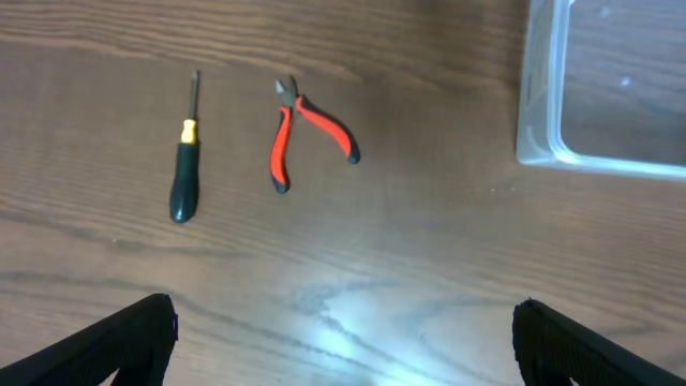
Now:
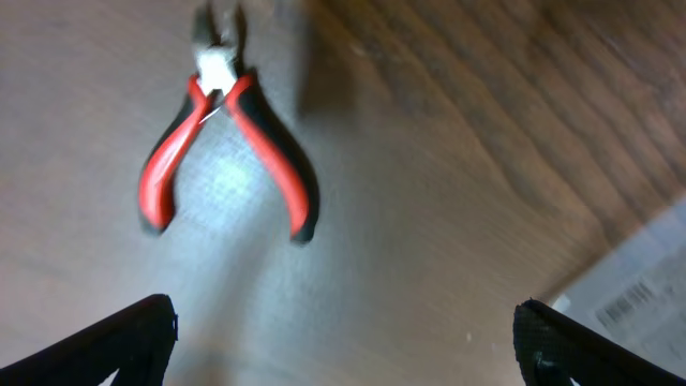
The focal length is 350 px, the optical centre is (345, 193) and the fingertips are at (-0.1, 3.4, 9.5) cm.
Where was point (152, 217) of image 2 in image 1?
[280, 179]
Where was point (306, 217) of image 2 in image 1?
[350, 147]
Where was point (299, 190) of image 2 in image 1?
[340, 130]
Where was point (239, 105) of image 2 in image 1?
[302, 105]
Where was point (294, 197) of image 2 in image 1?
[339, 134]
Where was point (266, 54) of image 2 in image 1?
[307, 87]
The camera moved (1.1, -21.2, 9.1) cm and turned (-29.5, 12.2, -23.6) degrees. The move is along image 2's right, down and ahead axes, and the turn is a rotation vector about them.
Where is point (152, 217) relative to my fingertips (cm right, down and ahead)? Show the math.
Same point in image 1: (280, 179)
Lens distortion: small
Without the rotation = (280, 179) rotated by (29.5, -12.2, 23.6) degrees = (235, -81)
Disparity in y = -81 - 217 = -298 px
Pixels from centre = -81 - 193 = -274 px
Depth = (focal length * move down - pixels from centre * move ahead) / disparity = (350 * (-21.2) - (-274) * 9.1) / (-298) = (-7420 - (-2493.4)) / (-298) = -4926.6 / (-298) = 16.5 cm
Right of the camera = (x - centre x) * depth / focal length = (152 - 345) * 16.5 / 350 = -9.1 cm
Down from the camera = (y - centre y) * depth / focal length = (217 - 193) * 16.5 / 350 = 1.1 cm
Offset = (right, down, depth) - fingertips = (-9.1, 1.1, 16.5) - (-0.1, 3.4, 9.5) = (-9.0, -2.3, 7.0) cm
Between the fingers? no
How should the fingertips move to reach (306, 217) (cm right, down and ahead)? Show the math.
Same point in image 1: (350, 147)
Lens distortion: small
Without the rotation = (350, 147) rotated by (29.5, -12.2, 23.6) degrees = (334, -77)
Disparity in y = -77 - 217 = -294 px
Pixels from centre = -77 - 193 = -270 px
Depth = (focal length * move down - pixels from centre * move ahead) / disparity = (350 * (-21.2) - (-270) * 9.1) / (-294) = (-7420 - (-2457)) / (-294) = -4963 / (-294) = 16.9 cm
Right of the camera = (x - centre x) * depth / focal length = (306 - 345) * 16.9 / 350 = -1.9 cm
Down from the camera = (y - centre y) * depth / focal length = (217 - 193) * 16.9 / 350 = 1.2 cm
Offset = (right, down, depth) - fingertips = (-1.9, 1.2, 16.9) - (-0.1, 3.4, 9.5) = (-1.8, -2.2, 7.4) cm
Between the fingers? no
